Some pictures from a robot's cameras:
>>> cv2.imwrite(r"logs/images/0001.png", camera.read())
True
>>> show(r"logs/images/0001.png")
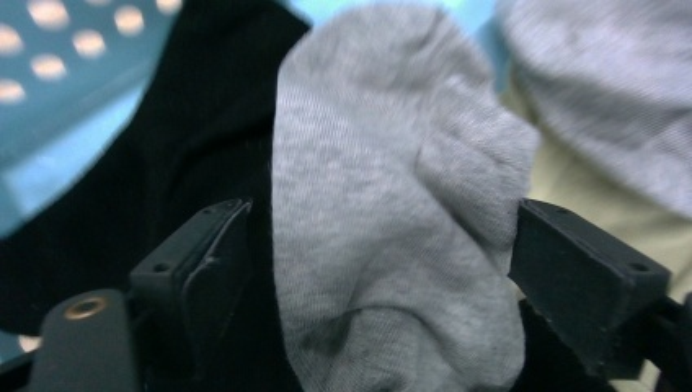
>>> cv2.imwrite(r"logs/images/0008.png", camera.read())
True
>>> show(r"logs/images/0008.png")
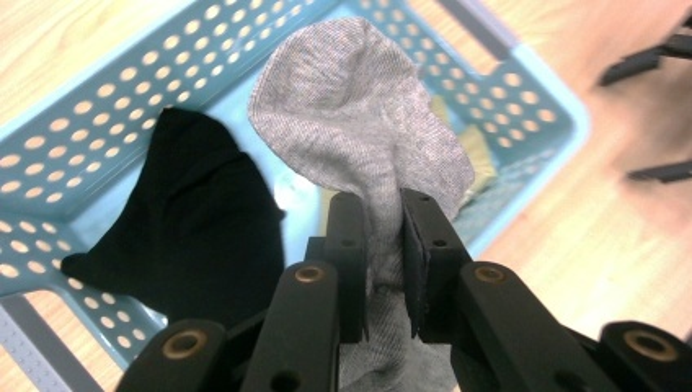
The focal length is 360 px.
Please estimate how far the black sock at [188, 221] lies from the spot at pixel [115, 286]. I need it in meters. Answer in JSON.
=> {"result_m": 0.058}
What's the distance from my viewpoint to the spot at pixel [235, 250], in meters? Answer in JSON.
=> {"result_m": 0.243}
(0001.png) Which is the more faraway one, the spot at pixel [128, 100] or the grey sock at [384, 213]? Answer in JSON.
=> {"result": "spot at pixel [128, 100]"}
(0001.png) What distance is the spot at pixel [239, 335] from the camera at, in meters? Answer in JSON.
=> {"result_m": 0.097}
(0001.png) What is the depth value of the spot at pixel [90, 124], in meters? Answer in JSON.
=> {"result_m": 0.132}
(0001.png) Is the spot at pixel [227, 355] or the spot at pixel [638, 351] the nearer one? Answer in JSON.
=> {"result": "spot at pixel [638, 351]"}
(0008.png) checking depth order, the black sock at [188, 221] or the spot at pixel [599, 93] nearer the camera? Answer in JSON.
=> {"result": "black sock at [188, 221]"}
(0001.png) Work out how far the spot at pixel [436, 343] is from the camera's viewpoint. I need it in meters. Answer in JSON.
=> {"result_m": 0.089}
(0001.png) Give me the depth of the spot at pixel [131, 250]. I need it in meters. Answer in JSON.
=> {"result_m": 0.116}
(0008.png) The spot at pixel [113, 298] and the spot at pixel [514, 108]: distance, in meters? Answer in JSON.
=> {"result_m": 0.287}
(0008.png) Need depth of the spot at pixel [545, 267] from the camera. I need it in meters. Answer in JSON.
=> {"result_m": 0.272}
